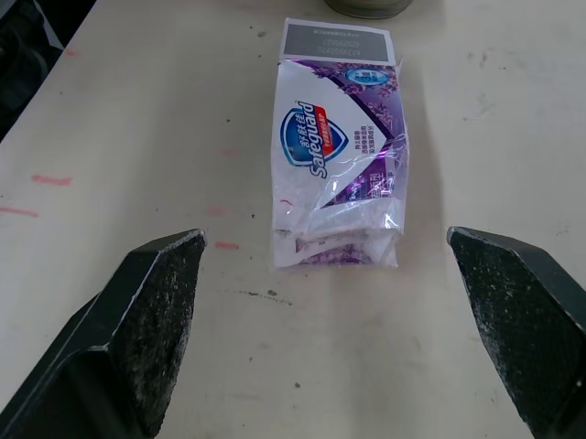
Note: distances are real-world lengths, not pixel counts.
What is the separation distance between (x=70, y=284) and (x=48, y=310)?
0.01 meters

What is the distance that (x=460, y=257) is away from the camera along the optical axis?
0.10m

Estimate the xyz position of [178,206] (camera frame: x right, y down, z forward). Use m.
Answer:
(-0.057, -0.007, 0.174)

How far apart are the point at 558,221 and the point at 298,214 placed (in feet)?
0.44

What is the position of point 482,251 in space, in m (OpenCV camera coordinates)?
(0.045, 0.007, 0.086)

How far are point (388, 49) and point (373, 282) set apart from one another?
0.386 feet

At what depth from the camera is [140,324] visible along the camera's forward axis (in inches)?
2.54

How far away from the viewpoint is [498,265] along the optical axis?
0.08 m

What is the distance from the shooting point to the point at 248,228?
0.17 m

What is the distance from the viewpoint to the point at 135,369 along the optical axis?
0.06m

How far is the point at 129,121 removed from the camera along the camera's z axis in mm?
197

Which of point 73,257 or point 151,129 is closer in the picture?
point 73,257

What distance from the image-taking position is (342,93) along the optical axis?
166 mm

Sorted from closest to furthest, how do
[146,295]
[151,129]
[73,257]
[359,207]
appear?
[146,295], [359,207], [73,257], [151,129]

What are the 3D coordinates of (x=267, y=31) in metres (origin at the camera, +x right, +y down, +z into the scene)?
(-0.018, -0.125, 0.235)

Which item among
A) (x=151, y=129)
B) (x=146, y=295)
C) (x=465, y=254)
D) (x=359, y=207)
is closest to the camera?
(x=146, y=295)

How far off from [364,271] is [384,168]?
0.154 ft

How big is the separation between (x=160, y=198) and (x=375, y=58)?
127mm

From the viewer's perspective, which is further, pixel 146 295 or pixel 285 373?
pixel 285 373

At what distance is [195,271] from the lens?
93mm

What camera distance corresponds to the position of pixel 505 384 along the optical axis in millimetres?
77

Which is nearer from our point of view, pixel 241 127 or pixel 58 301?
pixel 58 301

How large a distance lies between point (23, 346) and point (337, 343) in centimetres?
12.8
